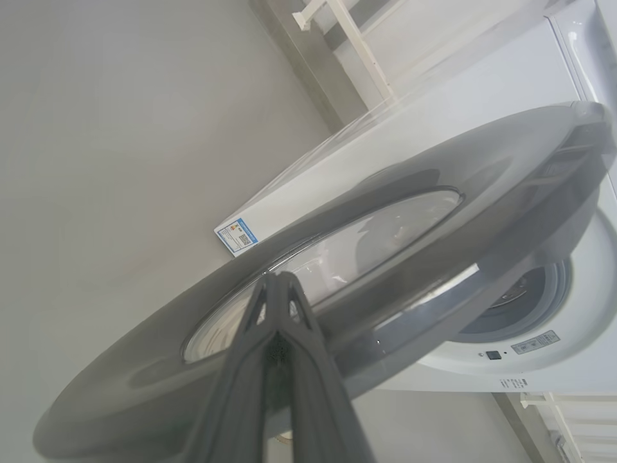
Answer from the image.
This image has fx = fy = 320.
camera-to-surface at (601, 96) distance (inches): 12
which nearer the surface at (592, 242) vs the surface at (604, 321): surface at (592, 242)
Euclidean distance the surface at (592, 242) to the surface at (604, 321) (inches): 6
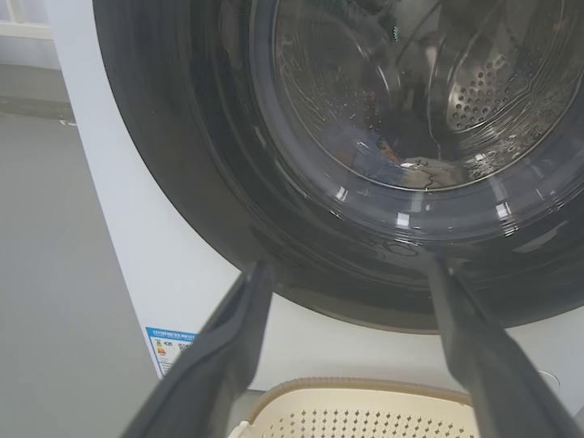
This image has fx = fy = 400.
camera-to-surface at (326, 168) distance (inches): 14
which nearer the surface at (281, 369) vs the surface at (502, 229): surface at (502, 229)
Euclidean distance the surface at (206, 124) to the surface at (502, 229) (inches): 10
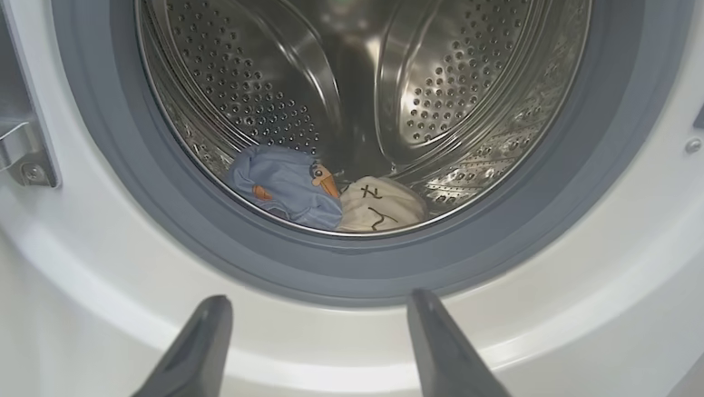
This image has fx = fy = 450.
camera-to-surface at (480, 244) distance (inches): 12
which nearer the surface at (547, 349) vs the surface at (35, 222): surface at (35, 222)
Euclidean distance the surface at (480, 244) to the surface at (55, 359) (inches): 13
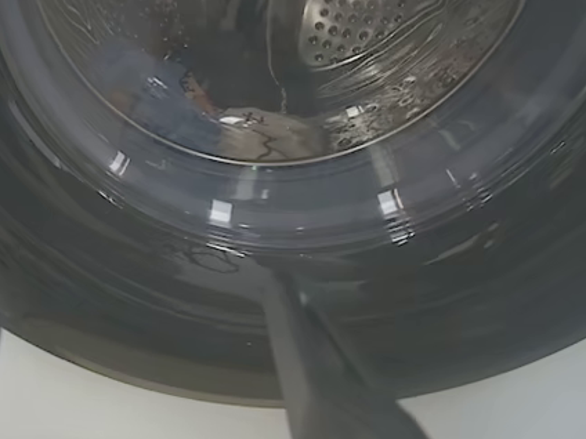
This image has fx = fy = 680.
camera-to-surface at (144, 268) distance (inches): 14
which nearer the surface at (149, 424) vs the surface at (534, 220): surface at (534, 220)
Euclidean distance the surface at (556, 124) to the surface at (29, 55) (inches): 10
